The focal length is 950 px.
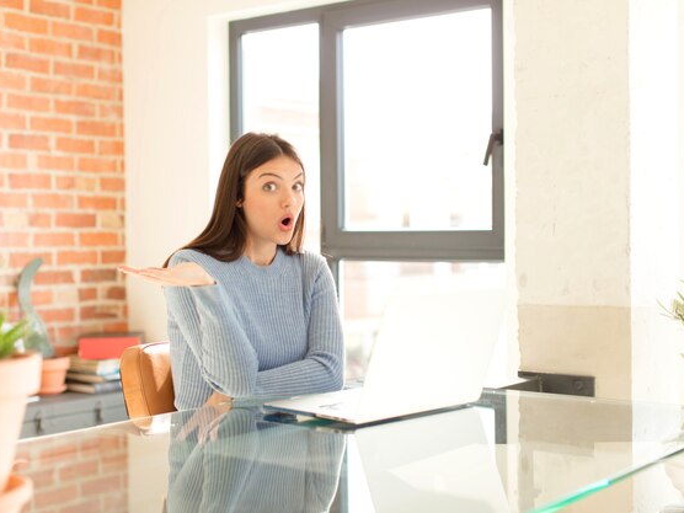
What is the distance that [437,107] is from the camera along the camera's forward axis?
3.49 m

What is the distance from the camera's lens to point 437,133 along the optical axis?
349 cm

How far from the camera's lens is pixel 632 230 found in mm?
2372

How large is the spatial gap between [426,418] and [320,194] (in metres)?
2.14

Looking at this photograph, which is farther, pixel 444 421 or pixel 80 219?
pixel 80 219

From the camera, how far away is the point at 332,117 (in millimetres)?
3649

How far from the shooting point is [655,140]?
8.09 feet

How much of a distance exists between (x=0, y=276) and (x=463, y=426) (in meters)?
2.67

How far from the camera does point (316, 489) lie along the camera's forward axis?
3.65 ft

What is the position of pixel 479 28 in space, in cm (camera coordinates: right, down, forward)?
(48, -79, 331)

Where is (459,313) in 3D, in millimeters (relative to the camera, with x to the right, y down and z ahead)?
(202, 97, 1643)

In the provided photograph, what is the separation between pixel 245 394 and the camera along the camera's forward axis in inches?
89.5

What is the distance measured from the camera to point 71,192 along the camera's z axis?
4000mm

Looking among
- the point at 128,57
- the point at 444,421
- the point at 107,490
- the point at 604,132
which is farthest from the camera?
the point at 128,57

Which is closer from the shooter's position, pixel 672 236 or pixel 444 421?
pixel 444 421

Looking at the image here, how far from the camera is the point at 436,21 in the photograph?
3436 mm

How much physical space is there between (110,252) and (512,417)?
2.87 m

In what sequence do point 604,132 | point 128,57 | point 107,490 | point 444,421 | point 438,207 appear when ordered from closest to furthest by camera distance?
point 107,490 → point 444,421 → point 604,132 → point 438,207 → point 128,57

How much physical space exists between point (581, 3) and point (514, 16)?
0.65ft

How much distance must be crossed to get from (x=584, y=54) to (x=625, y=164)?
302 millimetres

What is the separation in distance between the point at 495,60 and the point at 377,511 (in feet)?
7.91

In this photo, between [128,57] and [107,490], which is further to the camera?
[128,57]

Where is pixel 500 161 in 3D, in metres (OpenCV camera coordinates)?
(0.53, -0.32, 3.17)
